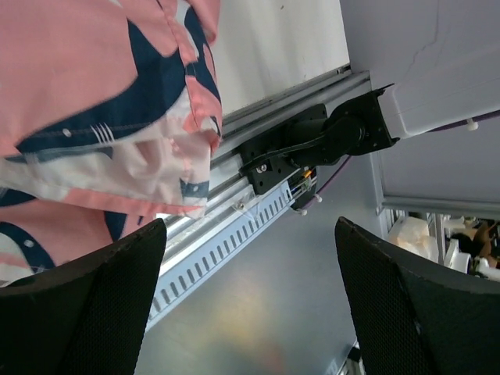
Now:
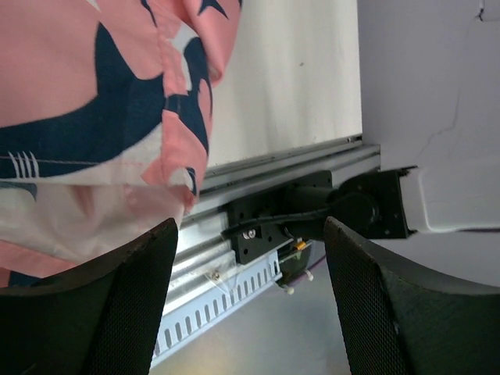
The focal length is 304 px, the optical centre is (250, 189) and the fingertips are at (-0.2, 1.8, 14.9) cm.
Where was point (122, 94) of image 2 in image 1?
[155, 70]
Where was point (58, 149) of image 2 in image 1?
[122, 118]
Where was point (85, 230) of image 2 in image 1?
[149, 174]
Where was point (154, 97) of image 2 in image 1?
[177, 68]
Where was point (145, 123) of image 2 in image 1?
[175, 89]
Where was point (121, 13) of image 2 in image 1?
[137, 5]
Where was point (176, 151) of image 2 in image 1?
[201, 106]
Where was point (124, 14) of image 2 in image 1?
[139, 5]
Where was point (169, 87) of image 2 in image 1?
[185, 58]
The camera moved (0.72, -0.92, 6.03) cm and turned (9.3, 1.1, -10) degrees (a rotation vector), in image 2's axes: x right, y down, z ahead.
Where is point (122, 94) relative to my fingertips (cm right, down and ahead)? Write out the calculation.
Same point in image 1: (155, 70)
Lens distortion: small
With the camera's turn undone = (155, 70) rotated by (-9.3, -1.1, 10) degrees = (171, 109)
Shift in x = 171 - 122 = 49 px
Pixels from centre = 171 - 250 = -79 px
Depth = (focal length × move right - pixels from centre × move ahead) / shift = (304 × 0.72 - (-79) × 6.03) / 49 = (218.88 - (-476.37)) / 49 = 695.25 / 49 = 14.2 cm
Right of the camera = (x - centre x) × depth / focal length = (122 - 250) × 14.2 / 304 = -6.0 cm
Down from the camera = (y - centre y) × depth / focal length = (94 - 189) × 14.2 / 304 = -4.4 cm
Offset = (right, down, depth) - fingertips = (-6.0, -4.4, 14.2) - (-0.2, 1.8, 14.9) = (-5.8, -6.2, -0.7) cm
Would closing now pinch that exact spot? no
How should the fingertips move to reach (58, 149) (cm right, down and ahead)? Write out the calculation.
Same point in image 1: (122, 118)
Lens distortion: small
With the camera's turn undone = (122, 118) rotated by (-9.3, -1.1, 10) degrees = (129, 147)
Shift in x = 129 - 58 = 71 px
Pixels from centre = 129 - 250 = -121 px
Depth = (focal length × move right - pixels from centre × move ahead) / shift = (304 × 0.72 - (-121) × 6.03) / 71 = (218.88 - (-729.63)) / 71 = 948.51 / 71 = 13.4 cm
Right of the camera = (x - centre x) × depth / focal length = (58 - 250) × 13.4 / 304 = -8.5 cm
Down from the camera = (y - centre y) × depth / focal length = (149 - 189) × 13.4 / 304 = -1.8 cm
Offset = (right, down, depth) - fingertips = (-8.5, -1.8, 13.4) - (-0.2, 1.8, 14.9) = (-8.3, -3.6, -1.5) cm
Would closing now pinch that exact spot? no
